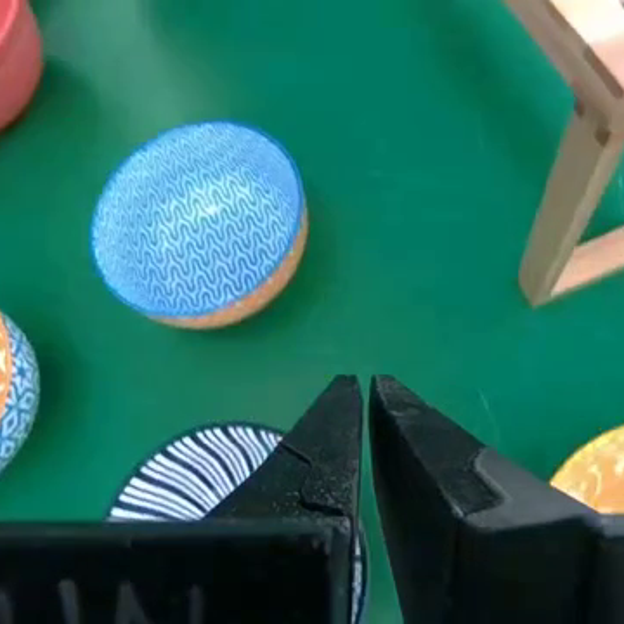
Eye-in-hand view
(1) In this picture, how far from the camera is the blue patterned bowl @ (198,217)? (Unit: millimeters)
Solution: 341
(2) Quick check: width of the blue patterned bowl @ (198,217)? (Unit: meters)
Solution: 0.117
